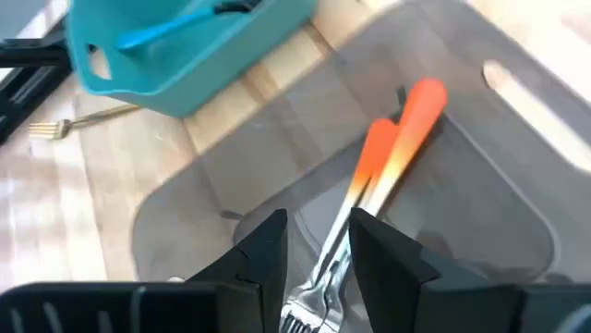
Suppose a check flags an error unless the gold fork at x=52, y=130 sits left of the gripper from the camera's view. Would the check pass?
yes
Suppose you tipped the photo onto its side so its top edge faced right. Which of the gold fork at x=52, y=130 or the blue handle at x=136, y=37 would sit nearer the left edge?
the gold fork
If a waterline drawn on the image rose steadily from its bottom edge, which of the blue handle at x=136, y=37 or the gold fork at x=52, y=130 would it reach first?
the gold fork
